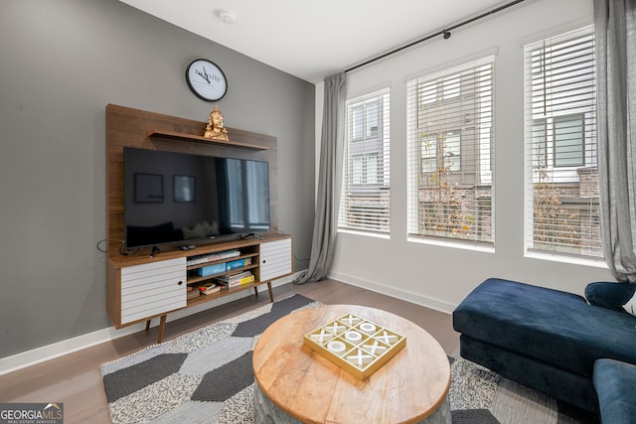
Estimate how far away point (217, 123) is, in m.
2.590
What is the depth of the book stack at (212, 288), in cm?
237.3
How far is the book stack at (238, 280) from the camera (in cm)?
253.7
